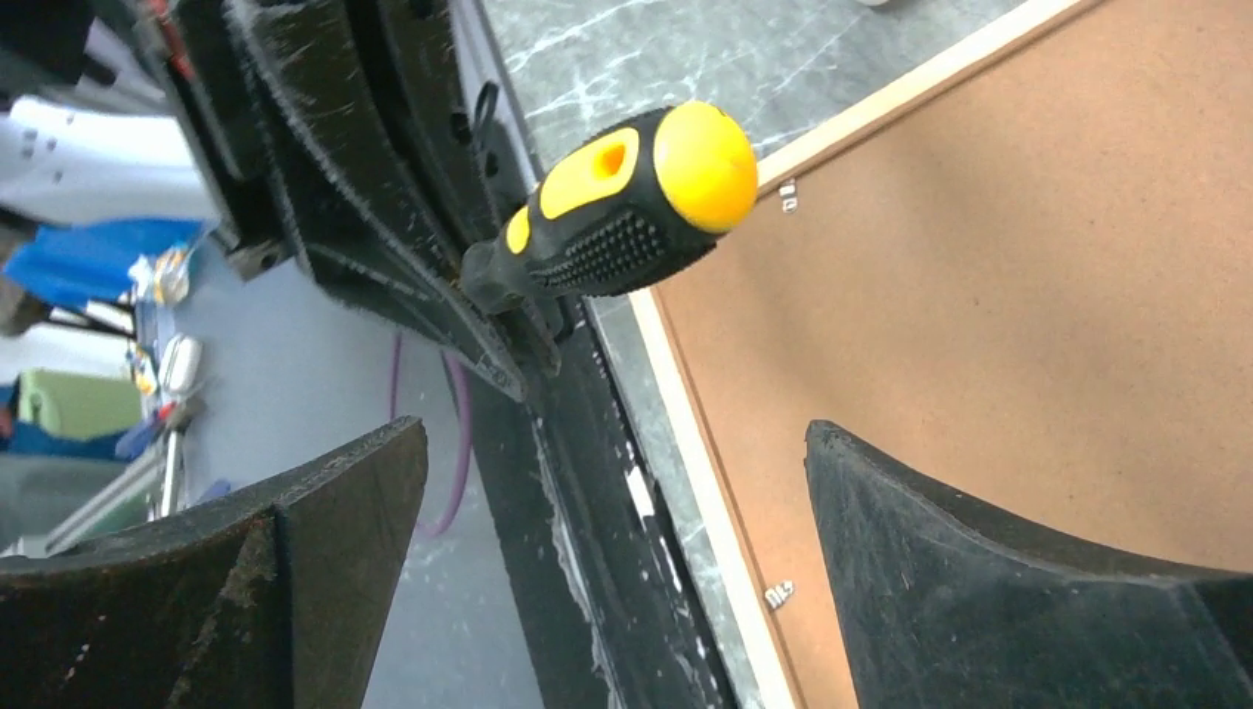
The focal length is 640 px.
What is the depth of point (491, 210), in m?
0.19
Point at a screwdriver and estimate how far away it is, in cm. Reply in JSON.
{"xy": [621, 222], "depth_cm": 10.6}
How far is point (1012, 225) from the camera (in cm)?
31.1
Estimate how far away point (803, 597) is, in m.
0.33
